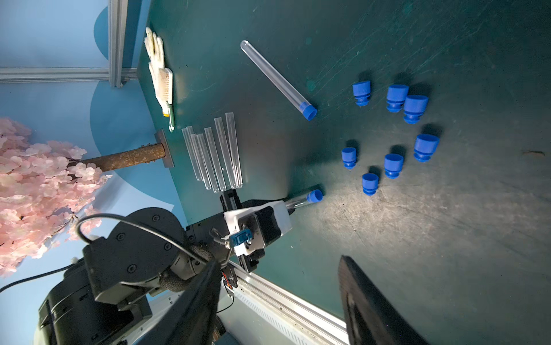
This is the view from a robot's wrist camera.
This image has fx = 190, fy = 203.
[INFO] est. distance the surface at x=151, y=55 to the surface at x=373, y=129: 66 cm.
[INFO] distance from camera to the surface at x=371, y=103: 19 cm.
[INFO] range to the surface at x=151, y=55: 57 cm.
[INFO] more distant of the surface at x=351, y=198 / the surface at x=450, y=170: The surface at x=351, y=198.
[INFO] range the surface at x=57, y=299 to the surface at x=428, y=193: 35 cm.
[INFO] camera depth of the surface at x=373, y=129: 20 cm.
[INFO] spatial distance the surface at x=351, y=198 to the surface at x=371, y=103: 10 cm.
